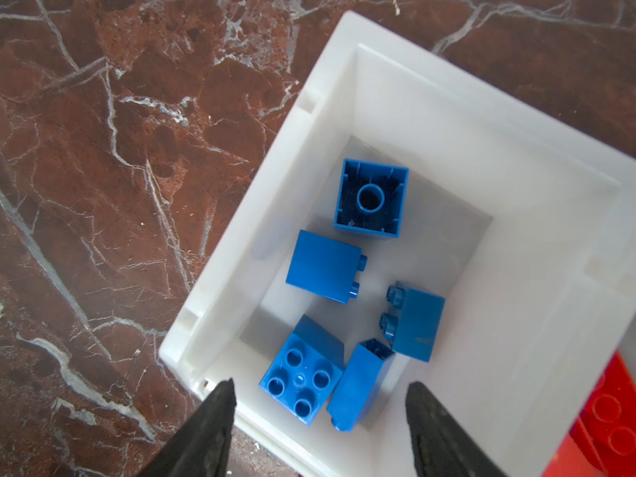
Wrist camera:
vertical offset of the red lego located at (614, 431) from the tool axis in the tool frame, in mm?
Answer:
The up/down offset of the red lego located at (614, 431) from the tool axis, in the gripper's own frame, is 52 mm down.
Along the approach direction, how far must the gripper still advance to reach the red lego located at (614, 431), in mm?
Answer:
Something like 16 mm.
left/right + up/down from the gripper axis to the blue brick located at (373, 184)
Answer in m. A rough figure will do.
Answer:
You'd move 0.03 m to the right and 0.05 m up.
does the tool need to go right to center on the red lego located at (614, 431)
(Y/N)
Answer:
Y
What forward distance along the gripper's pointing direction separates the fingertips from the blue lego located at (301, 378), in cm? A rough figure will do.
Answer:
Estimated 3 cm.
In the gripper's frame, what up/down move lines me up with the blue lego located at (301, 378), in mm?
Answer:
The up/down move of the end effector in its own frame that lines it up with the blue lego located at (301, 378) is 30 mm down.
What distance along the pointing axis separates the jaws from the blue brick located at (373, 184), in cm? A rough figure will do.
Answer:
7 cm.
